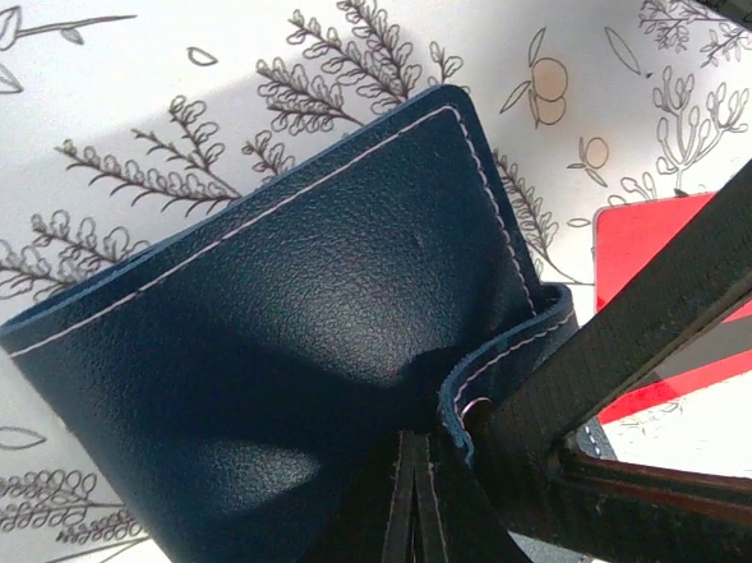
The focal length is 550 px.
Along its own axes, the gripper should go toward the cards at <641, 231> by 5 centimeters right and 2 centimeters up.
Depth-wise, along the approach, the cards at <641, 231> lie in front of the fingers by 5 centimeters.
